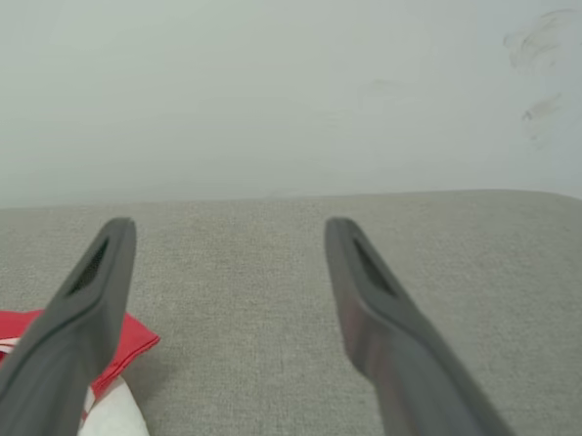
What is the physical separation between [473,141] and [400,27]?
18.6 cm

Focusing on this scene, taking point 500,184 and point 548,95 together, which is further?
point 500,184

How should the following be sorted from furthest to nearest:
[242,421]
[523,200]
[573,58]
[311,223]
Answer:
[573,58] > [523,200] > [311,223] > [242,421]

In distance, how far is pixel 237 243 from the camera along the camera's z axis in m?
0.424

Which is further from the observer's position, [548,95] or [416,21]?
[548,95]

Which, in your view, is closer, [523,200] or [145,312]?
[145,312]

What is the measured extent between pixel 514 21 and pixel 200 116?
40.0cm

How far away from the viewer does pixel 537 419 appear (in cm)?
28.3

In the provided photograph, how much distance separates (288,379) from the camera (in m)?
0.297

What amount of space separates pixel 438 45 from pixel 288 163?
23.9 centimetres

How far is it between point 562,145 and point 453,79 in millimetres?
182

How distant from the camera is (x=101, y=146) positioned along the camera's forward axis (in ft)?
2.135

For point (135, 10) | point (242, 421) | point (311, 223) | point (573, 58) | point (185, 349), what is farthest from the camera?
point (573, 58)

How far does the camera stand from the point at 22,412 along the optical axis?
0.200 ft

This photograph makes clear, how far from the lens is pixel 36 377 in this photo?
6.6 cm

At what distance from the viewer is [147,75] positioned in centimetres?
60.4

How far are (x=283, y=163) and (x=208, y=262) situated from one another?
0.309 metres

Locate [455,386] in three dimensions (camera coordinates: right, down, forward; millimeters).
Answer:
(23, 24, 73)

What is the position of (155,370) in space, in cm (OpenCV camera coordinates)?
(-8.7, 9.8, 29.9)

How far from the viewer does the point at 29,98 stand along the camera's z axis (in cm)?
61.0

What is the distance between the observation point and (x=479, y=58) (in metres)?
0.616

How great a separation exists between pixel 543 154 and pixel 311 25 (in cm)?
36.0

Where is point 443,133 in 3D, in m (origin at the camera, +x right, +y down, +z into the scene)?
(0.200, -0.114, 0.666)
